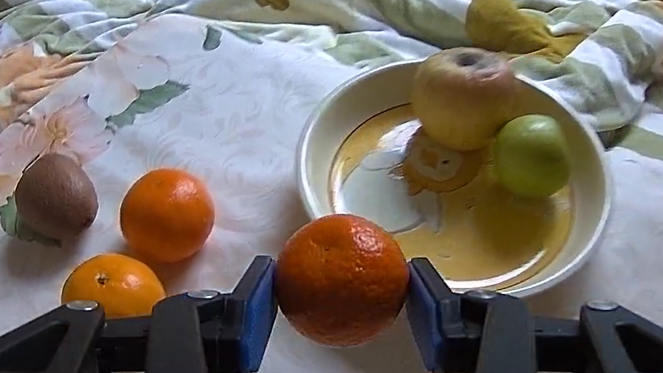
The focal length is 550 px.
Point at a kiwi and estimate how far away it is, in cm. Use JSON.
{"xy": [57, 197], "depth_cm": 30.5}
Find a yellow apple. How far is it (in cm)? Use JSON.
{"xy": [462, 98], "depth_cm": 32.8}
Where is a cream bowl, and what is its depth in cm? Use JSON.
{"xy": [322, 158], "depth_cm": 34.7}
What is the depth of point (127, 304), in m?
0.250
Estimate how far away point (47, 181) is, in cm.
30.8
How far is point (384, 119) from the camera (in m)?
0.385
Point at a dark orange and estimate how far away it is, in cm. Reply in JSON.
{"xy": [342, 278], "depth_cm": 12.1}
